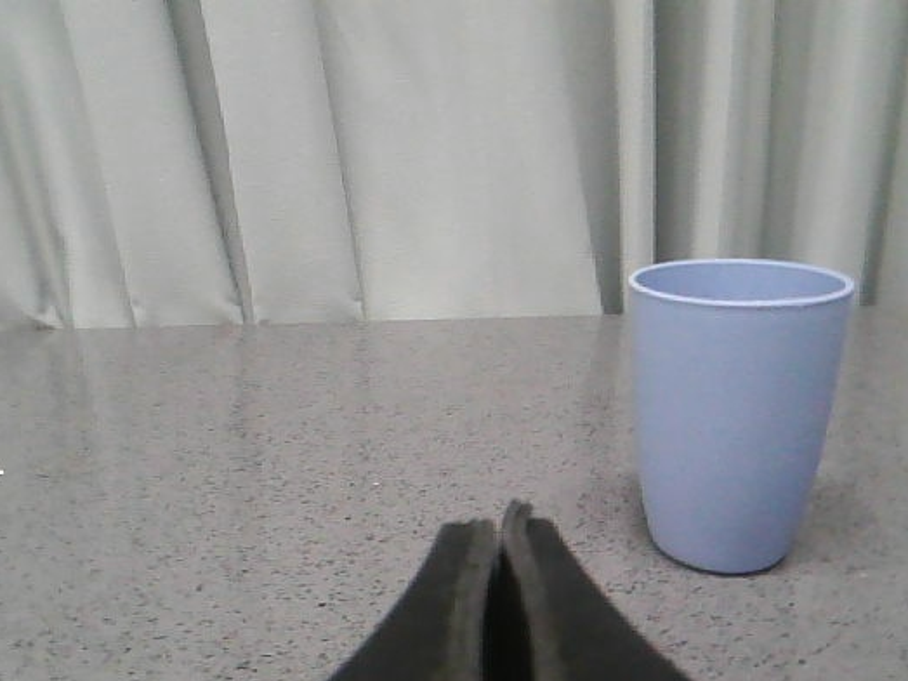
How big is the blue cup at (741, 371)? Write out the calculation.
True size ≈ 12.2 cm
Opposite edges: (741, 259), (741, 572)
Size in the image = 572 − 259 = 313 px
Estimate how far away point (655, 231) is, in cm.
69.6
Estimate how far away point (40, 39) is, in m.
0.615
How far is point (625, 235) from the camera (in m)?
0.689
